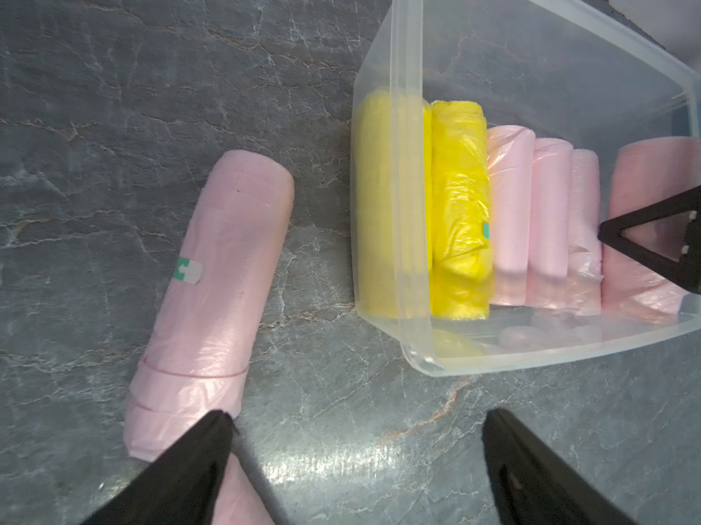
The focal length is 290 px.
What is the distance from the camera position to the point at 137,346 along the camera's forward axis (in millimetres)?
167

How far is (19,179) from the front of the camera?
0.149 m

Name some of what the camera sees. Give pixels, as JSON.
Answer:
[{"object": "clear storage box", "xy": [405, 181]}]

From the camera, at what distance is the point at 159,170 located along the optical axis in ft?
0.568

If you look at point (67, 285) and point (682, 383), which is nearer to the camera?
point (67, 285)

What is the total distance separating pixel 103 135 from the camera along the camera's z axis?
0.163 meters

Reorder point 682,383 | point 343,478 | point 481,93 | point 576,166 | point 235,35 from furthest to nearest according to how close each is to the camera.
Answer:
point 682,383 → point 481,93 → point 576,166 → point 343,478 → point 235,35

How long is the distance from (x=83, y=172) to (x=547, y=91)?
0.406 metres

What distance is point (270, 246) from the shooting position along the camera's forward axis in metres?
0.156

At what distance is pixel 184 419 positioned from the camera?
0.132 meters

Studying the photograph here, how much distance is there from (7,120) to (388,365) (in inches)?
10.28

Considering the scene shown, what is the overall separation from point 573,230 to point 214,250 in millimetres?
266

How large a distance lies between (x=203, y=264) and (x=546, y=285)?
0.790 ft

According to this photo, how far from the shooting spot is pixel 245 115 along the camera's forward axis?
0.192m

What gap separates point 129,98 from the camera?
0.168 meters

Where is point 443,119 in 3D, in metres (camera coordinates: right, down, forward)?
(0.062, -0.089, 0.195)

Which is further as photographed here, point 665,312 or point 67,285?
point 665,312

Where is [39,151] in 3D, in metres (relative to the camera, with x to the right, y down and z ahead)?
(-0.162, -0.054, 0.153)
